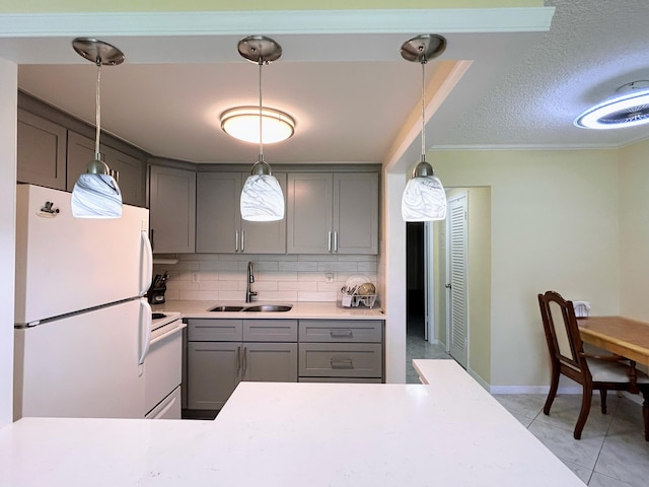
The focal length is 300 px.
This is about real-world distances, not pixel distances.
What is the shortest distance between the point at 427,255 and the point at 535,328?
71.0 inches

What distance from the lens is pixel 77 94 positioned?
5.19 ft

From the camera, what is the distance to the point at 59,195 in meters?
1.23

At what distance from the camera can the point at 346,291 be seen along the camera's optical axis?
294cm

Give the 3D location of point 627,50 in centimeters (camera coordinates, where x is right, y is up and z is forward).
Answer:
(144, 92, 144)

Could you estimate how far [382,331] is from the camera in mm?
2541

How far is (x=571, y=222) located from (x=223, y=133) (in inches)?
126

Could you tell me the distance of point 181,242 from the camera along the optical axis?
2801 mm

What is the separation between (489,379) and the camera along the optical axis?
296 cm

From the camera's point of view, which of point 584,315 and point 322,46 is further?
point 584,315

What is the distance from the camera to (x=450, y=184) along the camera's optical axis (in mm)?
2896

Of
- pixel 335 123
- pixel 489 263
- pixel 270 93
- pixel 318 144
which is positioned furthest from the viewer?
pixel 489 263

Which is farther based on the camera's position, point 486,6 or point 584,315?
point 584,315

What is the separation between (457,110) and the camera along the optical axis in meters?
1.31

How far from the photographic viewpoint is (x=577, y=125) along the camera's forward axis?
7.47 ft

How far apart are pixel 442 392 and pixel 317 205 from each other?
207cm

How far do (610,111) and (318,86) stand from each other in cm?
190

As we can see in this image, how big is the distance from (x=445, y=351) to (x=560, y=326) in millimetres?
1965

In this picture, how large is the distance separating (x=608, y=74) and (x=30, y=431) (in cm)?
291

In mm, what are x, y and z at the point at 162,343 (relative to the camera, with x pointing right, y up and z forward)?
(-1132, -699, 2111)

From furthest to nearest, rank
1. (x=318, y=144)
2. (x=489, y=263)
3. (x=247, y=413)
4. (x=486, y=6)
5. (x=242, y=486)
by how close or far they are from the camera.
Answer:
(x=489, y=263), (x=318, y=144), (x=247, y=413), (x=486, y=6), (x=242, y=486)

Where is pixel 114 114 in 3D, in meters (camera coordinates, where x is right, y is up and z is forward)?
(-1.27, 0.78, 1.83)

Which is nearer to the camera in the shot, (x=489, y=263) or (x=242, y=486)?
(x=242, y=486)
